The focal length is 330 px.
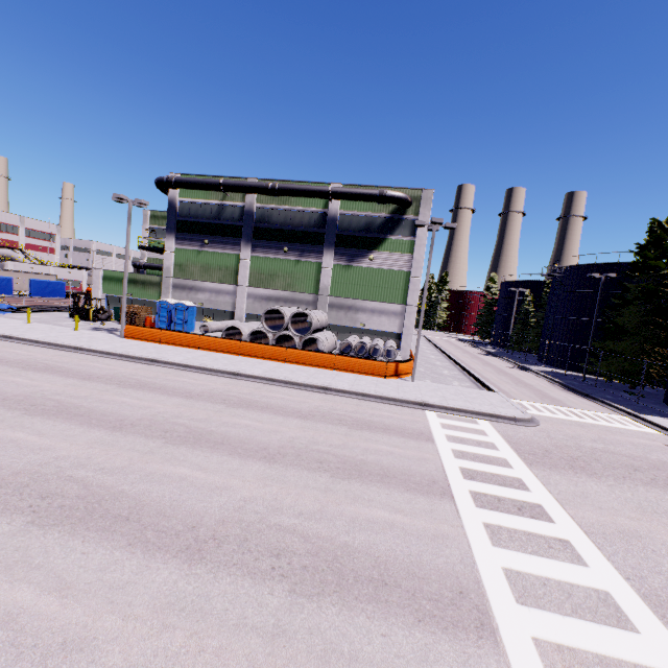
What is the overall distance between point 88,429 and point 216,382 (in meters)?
6.87

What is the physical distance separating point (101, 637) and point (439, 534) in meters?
6.01

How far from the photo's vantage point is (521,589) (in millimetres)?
5961

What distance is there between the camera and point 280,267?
3147cm

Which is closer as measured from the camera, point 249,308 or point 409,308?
point 409,308

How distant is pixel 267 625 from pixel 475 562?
4091 millimetres

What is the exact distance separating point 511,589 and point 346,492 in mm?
3799

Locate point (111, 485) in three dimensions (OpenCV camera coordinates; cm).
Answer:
(-500, 341, 750)

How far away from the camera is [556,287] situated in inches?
1650

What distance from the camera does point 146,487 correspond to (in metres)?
7.57

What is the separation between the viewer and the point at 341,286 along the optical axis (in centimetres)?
3061

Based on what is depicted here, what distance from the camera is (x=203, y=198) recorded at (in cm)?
3225

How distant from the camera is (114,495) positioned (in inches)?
283

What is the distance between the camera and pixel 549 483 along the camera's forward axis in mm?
10141

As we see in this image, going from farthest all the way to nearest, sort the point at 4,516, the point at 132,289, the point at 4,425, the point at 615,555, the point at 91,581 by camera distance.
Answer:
the point at 132,289 → the point at 4,425 → the point at 615,555 → the point at 4,516 → the point at 91,581

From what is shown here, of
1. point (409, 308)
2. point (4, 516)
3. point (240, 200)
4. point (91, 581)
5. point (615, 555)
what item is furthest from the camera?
point (240, 200)

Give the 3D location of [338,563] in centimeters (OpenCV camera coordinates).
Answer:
(9, 415, 605)

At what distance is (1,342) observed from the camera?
1964 cm

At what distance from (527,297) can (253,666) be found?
61247 millimetres

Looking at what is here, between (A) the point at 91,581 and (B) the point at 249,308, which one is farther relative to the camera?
(B) the point at 249,308

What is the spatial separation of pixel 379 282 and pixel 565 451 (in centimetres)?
1996

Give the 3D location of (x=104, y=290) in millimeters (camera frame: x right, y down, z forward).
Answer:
(-23879, -4515, 34812)

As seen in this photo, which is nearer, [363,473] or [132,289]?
[363,473]
